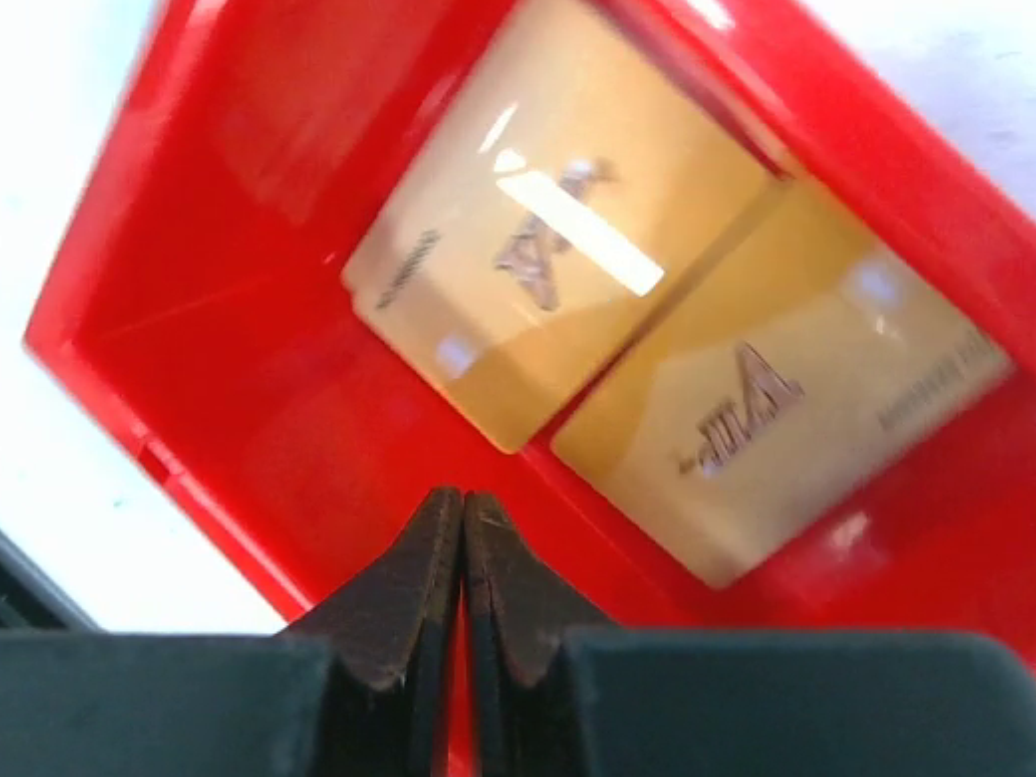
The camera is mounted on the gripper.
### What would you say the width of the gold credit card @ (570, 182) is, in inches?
2.3 inches.

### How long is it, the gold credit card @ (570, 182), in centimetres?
8.4 centimetres.

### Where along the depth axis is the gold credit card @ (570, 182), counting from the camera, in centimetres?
15.9 centimetres.

